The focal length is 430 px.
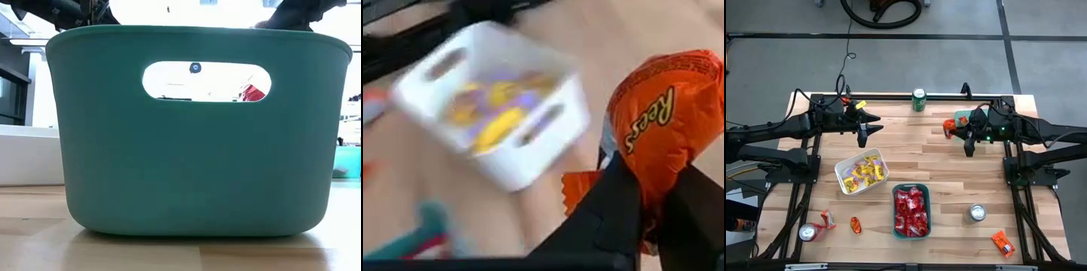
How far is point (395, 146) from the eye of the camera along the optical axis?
0.587 meters

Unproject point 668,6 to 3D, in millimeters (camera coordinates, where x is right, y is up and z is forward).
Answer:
(177, 182, 574)

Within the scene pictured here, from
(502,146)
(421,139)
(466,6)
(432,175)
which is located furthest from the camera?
(466,6)

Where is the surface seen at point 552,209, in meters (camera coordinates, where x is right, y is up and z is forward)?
(0.011, -0.073, 0.441)

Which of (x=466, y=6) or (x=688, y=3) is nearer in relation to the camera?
(x=688, y=3)

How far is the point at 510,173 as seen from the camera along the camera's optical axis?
1.473 ft

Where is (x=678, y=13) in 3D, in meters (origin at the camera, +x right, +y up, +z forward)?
(0.185, 0.166, 0.557)

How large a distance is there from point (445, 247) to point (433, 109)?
19.4 cm

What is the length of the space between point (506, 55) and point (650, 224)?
0.481 m

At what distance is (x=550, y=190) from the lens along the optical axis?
0.456 meters

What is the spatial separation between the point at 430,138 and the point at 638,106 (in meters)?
0.508

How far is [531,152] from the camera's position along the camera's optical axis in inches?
17.55

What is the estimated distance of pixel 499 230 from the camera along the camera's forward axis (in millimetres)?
448

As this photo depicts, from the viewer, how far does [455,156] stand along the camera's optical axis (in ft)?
1.761

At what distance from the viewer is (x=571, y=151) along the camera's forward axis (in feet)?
1.563

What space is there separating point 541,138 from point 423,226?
0.133 metres

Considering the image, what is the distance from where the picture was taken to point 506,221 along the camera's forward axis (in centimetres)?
45.3

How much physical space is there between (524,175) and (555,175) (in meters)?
0.032

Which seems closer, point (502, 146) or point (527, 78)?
point (502, 146)

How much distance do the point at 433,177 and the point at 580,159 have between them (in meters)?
0.177

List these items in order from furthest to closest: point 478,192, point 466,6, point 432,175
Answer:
point 466,6 → point 432,175 → point 478,192

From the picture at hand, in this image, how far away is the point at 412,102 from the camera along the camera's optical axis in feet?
1.744

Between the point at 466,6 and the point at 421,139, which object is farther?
the point at 466,6
